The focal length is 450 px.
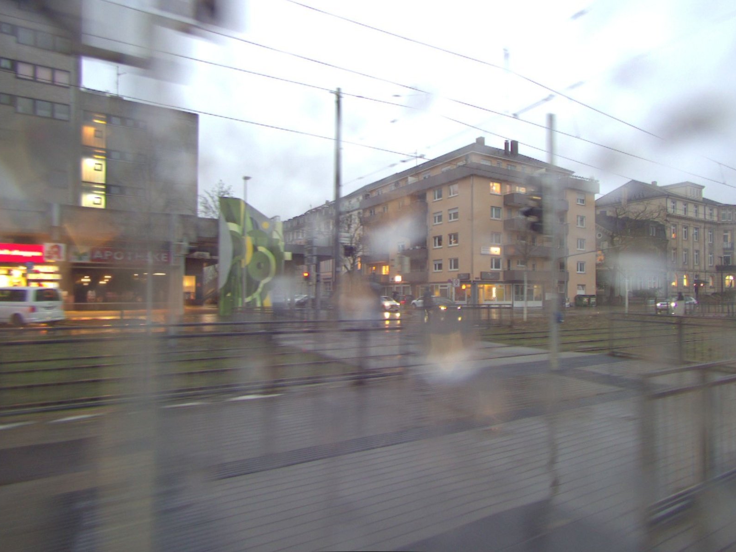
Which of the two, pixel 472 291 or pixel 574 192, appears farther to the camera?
pixel 574 192

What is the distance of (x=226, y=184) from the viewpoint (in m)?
41.9

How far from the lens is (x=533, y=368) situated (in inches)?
318

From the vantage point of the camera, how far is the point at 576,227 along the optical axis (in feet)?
185

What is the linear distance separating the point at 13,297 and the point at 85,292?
13345 mm

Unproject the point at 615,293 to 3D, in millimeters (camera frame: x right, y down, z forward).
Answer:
(34480, 2340, 62779)

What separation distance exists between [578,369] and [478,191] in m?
43.9

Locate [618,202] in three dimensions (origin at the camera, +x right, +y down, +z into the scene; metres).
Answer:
(42.17, -11.92, 76.04)

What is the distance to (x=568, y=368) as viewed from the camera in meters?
8.04

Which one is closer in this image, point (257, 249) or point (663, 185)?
point (257, 249)

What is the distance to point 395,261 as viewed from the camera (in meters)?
21.1

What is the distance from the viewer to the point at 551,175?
27.1 ft

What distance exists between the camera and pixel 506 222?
167ft

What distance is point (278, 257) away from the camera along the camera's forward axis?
114 feet

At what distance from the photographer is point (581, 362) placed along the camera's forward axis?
8.34m

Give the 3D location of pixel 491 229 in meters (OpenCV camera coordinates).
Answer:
(13.98, -4.99, 50.97)

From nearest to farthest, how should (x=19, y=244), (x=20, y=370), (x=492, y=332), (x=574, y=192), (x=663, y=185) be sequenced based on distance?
1. (x=20, y=370)
2. (x=492, y=332)
3. (x=19, y=244)
4. (x=574, y=192)
5. (x=663, y=185)

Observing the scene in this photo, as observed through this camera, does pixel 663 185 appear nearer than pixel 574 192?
No

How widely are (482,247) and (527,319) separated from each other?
93.3 feet

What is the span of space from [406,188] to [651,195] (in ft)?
136

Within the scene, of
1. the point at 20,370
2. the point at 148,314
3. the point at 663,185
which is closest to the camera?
the point at 20,370

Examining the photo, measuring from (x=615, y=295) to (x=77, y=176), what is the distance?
66883 mm

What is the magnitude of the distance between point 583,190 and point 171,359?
5875 centimetres
